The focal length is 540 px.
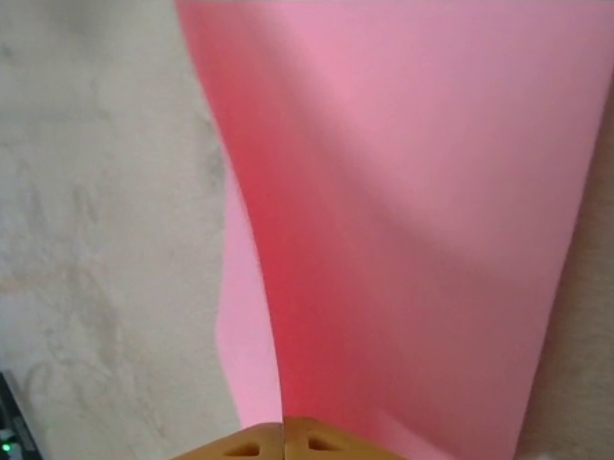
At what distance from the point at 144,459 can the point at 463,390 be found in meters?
0.185

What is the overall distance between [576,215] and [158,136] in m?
0.136

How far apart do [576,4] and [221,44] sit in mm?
88

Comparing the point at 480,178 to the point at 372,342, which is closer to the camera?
the point at 480,178

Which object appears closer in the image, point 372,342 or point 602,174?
point 602,174

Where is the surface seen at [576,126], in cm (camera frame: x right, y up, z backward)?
(3.8, 1.5, -7.9)

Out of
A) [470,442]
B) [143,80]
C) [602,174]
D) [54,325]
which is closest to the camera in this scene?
[602,174]

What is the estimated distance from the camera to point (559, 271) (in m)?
0.084

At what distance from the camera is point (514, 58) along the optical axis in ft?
0.276

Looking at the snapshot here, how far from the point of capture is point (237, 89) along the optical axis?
0.452 feet

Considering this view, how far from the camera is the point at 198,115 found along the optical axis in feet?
0.521

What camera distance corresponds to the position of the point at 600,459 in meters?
0.084

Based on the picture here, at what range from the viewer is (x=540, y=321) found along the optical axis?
8.8 cm

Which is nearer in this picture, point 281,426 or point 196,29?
point 281,426

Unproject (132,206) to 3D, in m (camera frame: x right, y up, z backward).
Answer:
(-0.067, 0.009, -0.205)

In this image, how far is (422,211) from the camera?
101mm

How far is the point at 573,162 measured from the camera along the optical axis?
0.080 meters

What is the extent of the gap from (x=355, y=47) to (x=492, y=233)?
0.045 meters

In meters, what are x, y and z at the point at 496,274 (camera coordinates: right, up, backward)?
(0.032, -0.008, -0.092)

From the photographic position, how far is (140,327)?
216 millimetres

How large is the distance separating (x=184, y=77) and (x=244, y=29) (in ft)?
0.120

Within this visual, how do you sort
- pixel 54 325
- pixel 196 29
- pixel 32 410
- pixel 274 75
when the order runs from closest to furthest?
pixel 274 75
pixel 196 29
pixel 54 325
pixel 32 410
